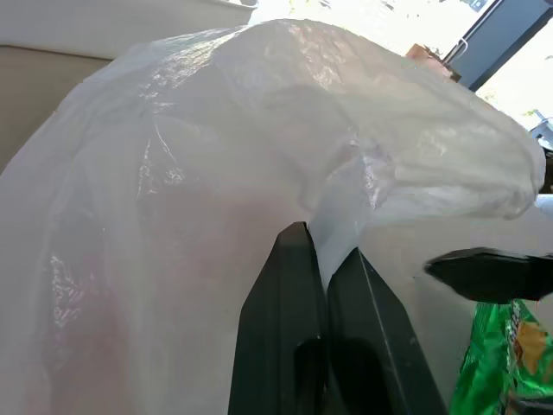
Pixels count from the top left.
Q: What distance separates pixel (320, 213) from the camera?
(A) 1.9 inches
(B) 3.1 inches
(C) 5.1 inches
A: B
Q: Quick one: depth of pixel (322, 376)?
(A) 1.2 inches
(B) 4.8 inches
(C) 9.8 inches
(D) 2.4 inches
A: D
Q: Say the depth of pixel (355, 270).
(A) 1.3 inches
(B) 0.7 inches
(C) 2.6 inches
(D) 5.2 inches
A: C
